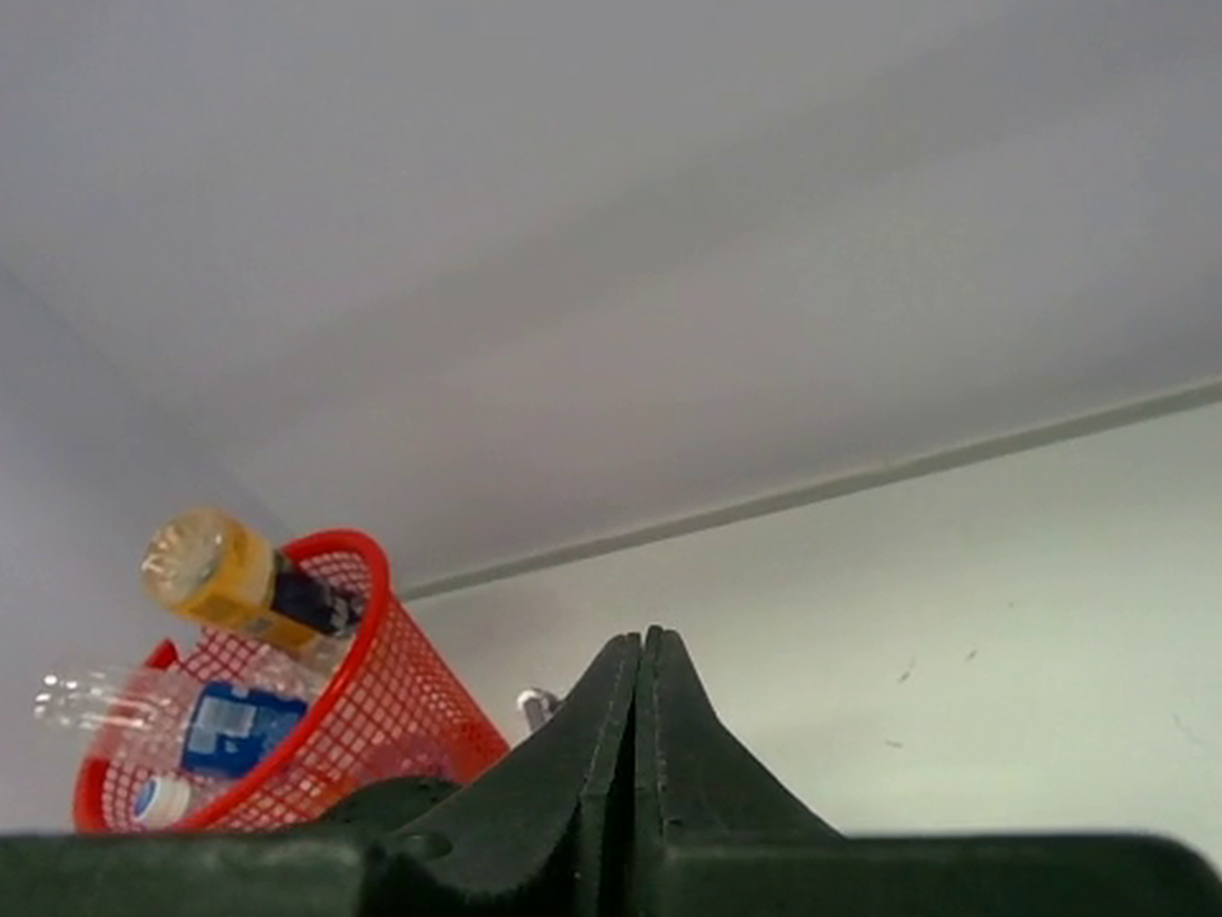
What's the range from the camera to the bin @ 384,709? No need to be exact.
Close to 62 cm.
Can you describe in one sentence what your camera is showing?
My dark gripper fingers point at a pale surface beside a plain wall, with a red mesh basket holding plastic bottles on the left.
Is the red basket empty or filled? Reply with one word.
Filled
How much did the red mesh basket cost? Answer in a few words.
I can't tell its price.
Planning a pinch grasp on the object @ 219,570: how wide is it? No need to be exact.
Best guess: 5 cm.
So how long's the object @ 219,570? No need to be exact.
My estimate is 13 cm.
